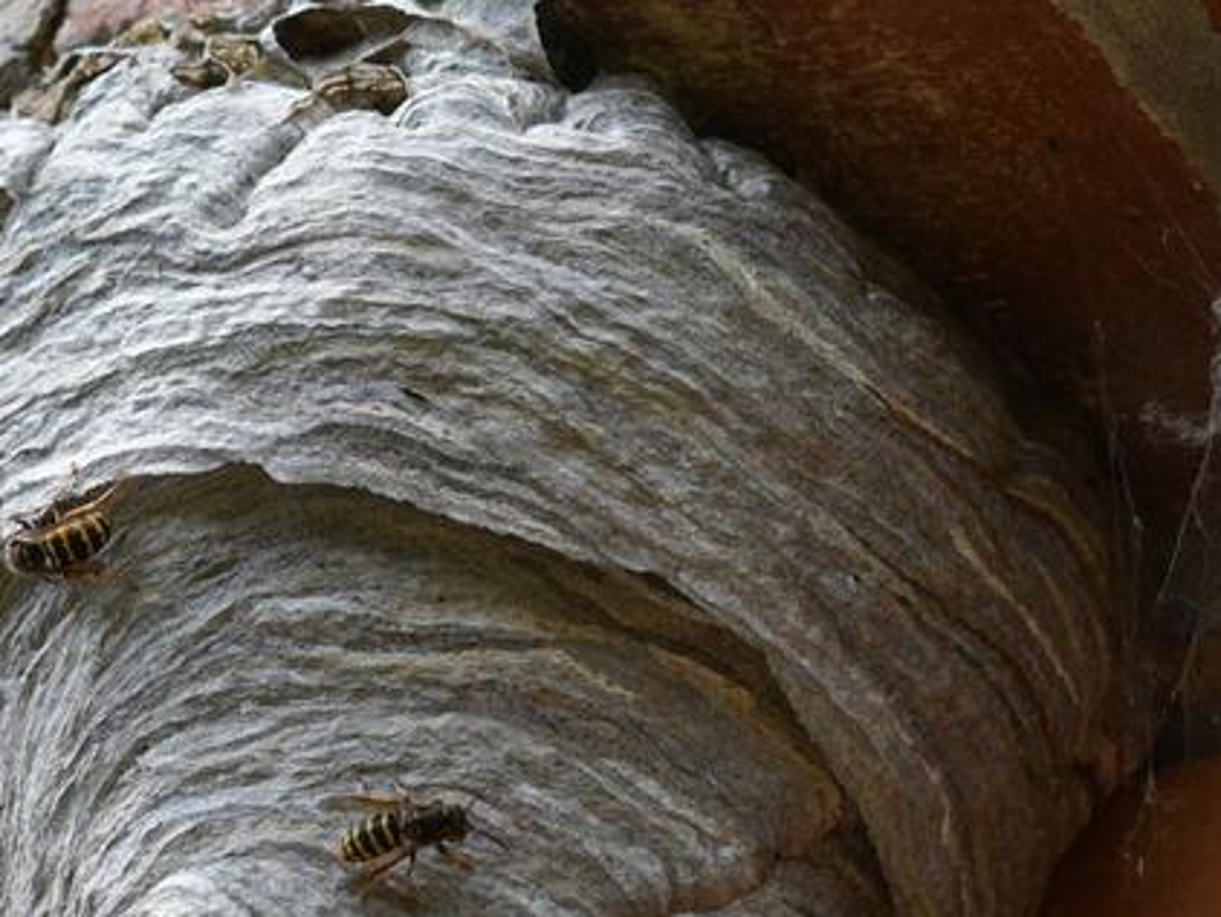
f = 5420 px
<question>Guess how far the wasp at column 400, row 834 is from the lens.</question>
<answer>65.0 cm</answer>
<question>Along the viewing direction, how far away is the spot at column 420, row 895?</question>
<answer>65.4 cm</answer>
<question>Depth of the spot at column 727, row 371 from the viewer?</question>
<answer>67.6 cm</answer>
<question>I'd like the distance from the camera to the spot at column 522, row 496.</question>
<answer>67.0 cm</answer>
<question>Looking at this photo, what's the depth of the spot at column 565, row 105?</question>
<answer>70.4 cm</answer>
